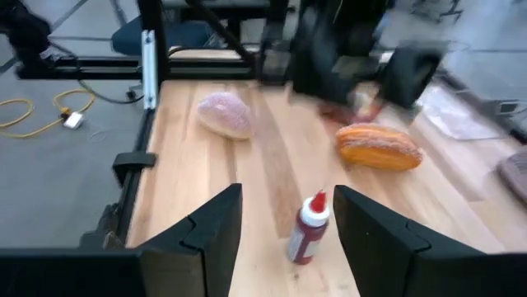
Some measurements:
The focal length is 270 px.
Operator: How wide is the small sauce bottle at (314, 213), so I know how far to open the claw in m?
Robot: about 0.028 m
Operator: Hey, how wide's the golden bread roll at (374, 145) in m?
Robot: about 0.066 m
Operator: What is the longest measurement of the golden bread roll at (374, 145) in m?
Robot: about 0.136 m
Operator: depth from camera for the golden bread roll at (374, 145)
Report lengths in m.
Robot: about 0.422 m
